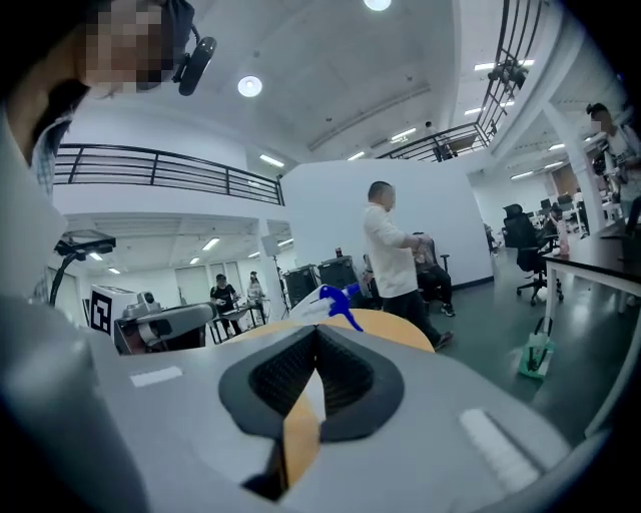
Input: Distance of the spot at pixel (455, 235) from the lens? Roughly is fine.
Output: Seen from the camera, the spot at pixel (455, 235) lies at a depth of 6 feet.
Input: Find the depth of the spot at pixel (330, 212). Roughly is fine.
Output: The camera is separated from the spot at pixel (330, 212) by 9 feet.
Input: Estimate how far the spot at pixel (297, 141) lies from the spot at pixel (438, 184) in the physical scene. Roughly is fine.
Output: The direct distance between the spot at pixel (438, 184) and the spot at pixel (297, 141) works out to 13 feet.
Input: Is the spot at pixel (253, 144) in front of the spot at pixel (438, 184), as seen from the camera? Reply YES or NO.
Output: NO
